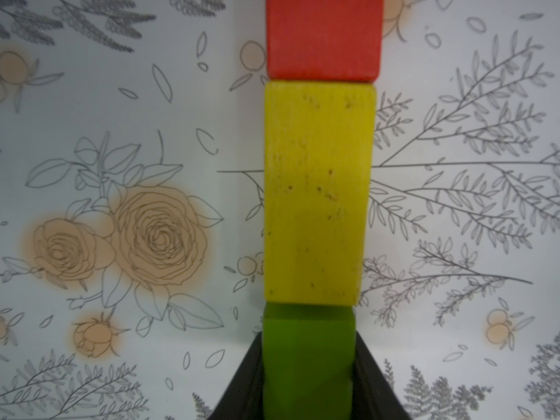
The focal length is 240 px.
Say the depth of the point at <403, 227>.
[a] 2 in [b] 4 in [c] 17 in [d] 8 in
b
Say the depth of the point at <476, 203>.
[a] 2 in [b] 3 in [c] 5 in
b
Say the depth of the point at <277, 296>.
[a] 3 in [b] 1 in [c] 4 in [d] 2 in
a
Say the depth of the point at <489, 406>.
[a] 31 in [b] 8 in [c] 16 in [d] 4 in
d
Say the depth of the point at <515, 374>.
[a] 2 in [b] 3 in [c] 6 in [d] 4 in
d
